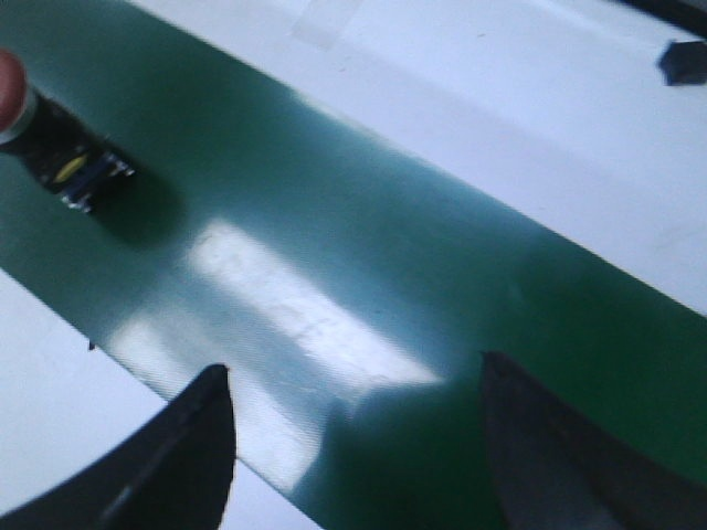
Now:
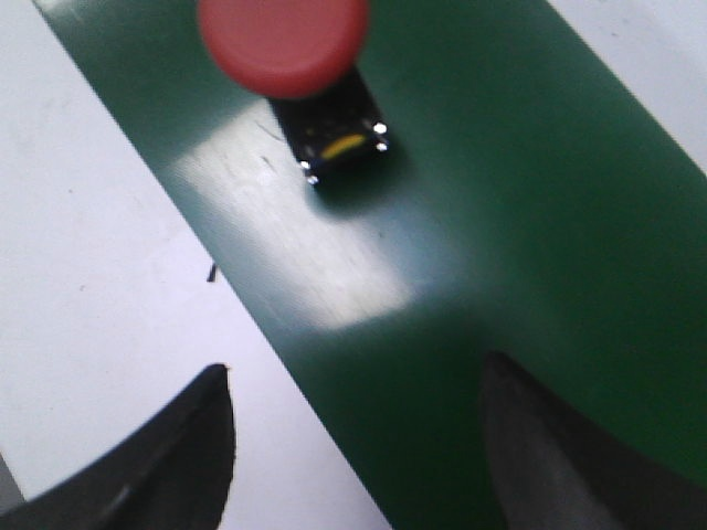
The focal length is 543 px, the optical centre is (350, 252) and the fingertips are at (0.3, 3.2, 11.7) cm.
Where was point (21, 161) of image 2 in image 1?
out of view
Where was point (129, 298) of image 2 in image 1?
[28, 387]
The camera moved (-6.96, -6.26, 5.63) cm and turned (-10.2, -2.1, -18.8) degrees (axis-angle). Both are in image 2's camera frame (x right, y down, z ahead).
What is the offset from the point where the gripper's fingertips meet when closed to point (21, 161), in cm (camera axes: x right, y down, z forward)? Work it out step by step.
Same point in image 1: out of view, so can't triangulate
Depth by eye ≈ 27.8 cm
Right of the camera ≈ -16.6 cm
Down from the camera ≈ -4.6 cm
Offset = (right, down, depth) − fingertips = (-16.6, -4.6, 27.8) − (0.3, 3.2, 11.7) = (-16.9, -7.8, 16.1) cm
Between the fingers? no
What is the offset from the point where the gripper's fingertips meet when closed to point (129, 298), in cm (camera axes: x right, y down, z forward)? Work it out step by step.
Same point in image 1: (28, 387)
Lens distortion: small
Corrected for the turn = (28, 387) rotated by (10.2, 2.1, 18.8) degrees = (47, 184)
Parallax in y = 184 − 298 = -114 px
Pixels from centre = 184 − 252 = -68 px
Depth = (focal length × move down − pixels from centre × move ahead) ÷ parallax = (543 × (-6.26) − (-68) × 5.63) ÷ (-114) = (-3399.18 − (-382.84)) ÷ (-114) = -3016.34 ÷ (-114) = 26.5 cm
Right of the camera = (x − centre x) × depth ÷ focal length = (129 − 350) × 26.5 ÷ 543 = -10.8 cm
Down from the camera = (y − centre y) × depth ÷ focal length = (298 − 252) × 26.5 ÷ 543 = 2.2 cm
Offset = (right, down, depth) − fingertips = (-10.8, 2.2, 26.5) − (0.3, 3.2, 11.7) = (-11.1, -1.0, 14.8) cm
Between the fingers? no
